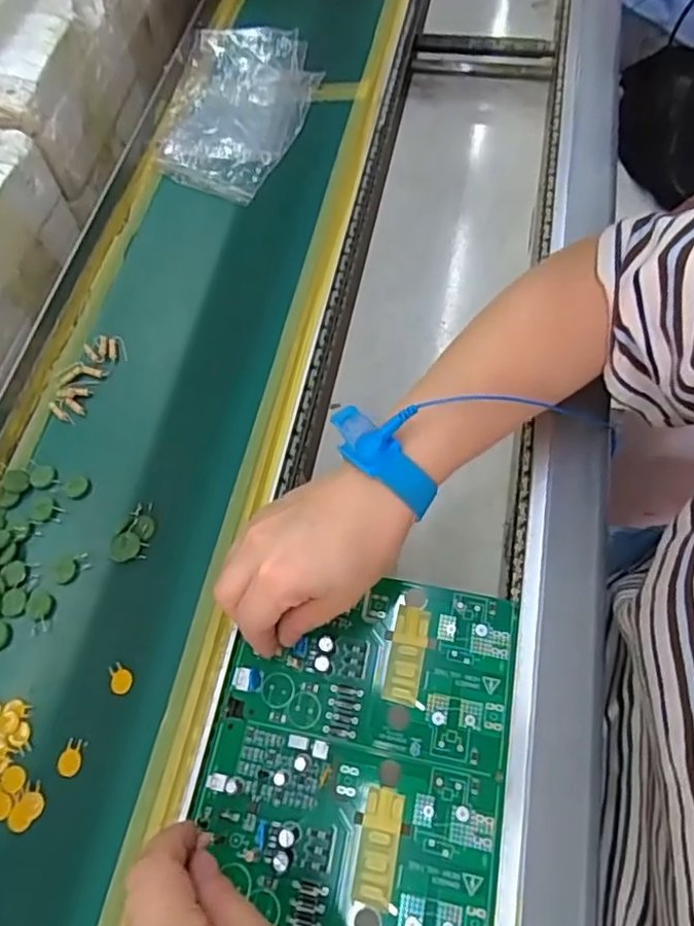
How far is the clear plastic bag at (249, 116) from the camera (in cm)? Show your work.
Endpoints: (270, 27), (205, 192)
Actual size ≈ 16.5 cm
Size in pixels = √((270 - 205)² + (192 - 27)²) = 177 px
Focal length ≈ 610 px
Depth = focal length × actual size / size in pixels = 610 × 16.5 / 177 = 56.9 cm
